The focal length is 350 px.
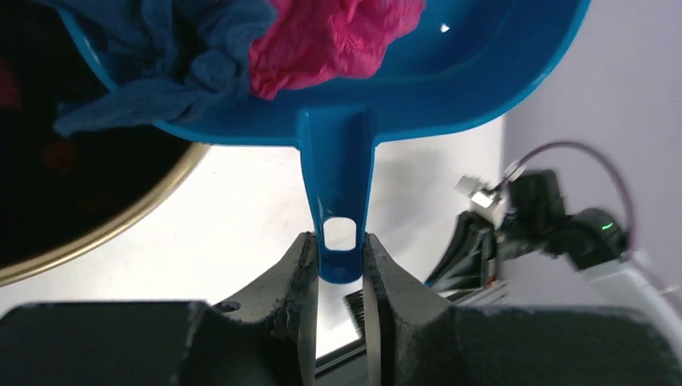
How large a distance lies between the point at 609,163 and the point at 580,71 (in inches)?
7.63

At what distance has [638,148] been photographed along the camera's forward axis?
640mm

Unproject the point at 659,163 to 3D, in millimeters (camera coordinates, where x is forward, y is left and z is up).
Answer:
(620, -543, 67)

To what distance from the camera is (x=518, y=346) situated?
0.102 ft

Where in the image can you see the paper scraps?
(330,36)

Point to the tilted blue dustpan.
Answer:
(450, 88)

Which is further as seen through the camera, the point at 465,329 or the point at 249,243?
the point at 249,243

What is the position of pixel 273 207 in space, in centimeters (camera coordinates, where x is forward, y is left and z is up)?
(48.2, 11.0, -0.9)

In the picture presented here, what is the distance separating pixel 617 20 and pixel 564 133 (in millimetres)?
217

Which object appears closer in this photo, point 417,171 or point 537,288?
point 417,171

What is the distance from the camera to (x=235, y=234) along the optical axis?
0.45 meters

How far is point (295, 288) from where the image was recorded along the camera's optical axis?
0.08m

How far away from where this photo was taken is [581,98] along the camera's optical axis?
705 millimetres

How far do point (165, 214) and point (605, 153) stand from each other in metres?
0.77

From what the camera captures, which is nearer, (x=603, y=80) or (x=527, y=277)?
(x=603, y=80)

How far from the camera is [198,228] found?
0.42 metres

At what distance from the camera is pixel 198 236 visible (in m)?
0.42

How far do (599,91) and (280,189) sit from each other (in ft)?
2.12

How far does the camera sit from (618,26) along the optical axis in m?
0.64
